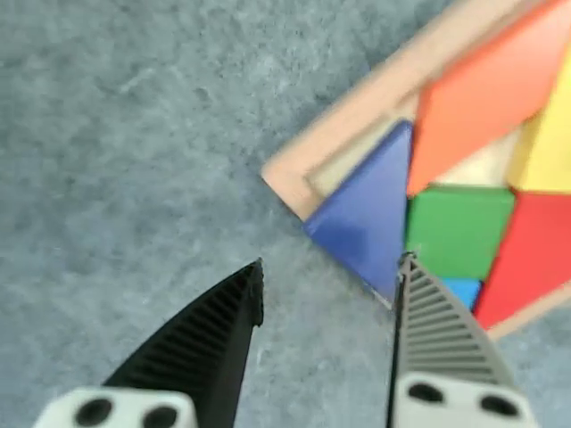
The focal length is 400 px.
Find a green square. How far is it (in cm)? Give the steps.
Location: (457, 222)
Endpoints: (407, 228), (502, 234)
Size in pixels = sqrt((502 - 407)^2 + (234 - 228)^2) = 95 px
True size: about 3.3 cm
Distance = focal length * true size / size in pixels = 400 * 3.3 / 95 = 13.9 cm
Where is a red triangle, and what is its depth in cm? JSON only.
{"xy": [532, 263], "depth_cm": 14.6}
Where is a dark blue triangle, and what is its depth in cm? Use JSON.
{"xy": [358, 225], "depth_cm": 13.6}
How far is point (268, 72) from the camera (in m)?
0.124
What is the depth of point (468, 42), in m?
0.113
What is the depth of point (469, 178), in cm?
13.8
